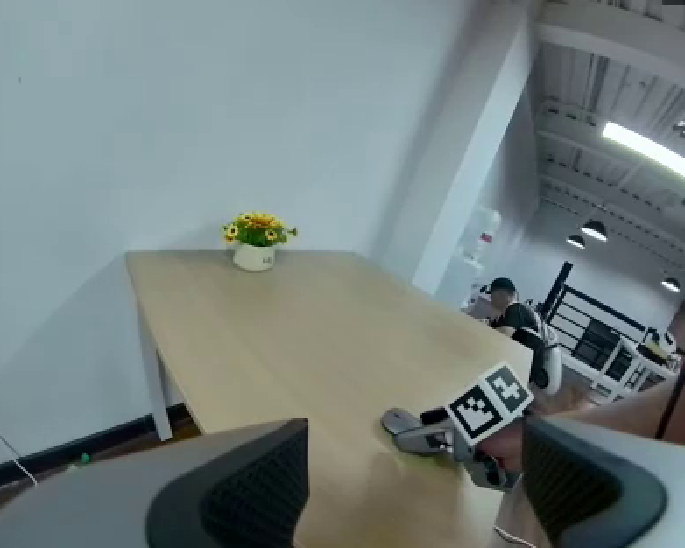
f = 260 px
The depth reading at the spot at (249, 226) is 777 millimetres.
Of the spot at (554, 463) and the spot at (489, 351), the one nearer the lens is the spot at (554, 463).
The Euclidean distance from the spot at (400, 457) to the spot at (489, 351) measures 574 millimetres.
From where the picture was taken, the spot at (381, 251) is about 1598 millimetres away.
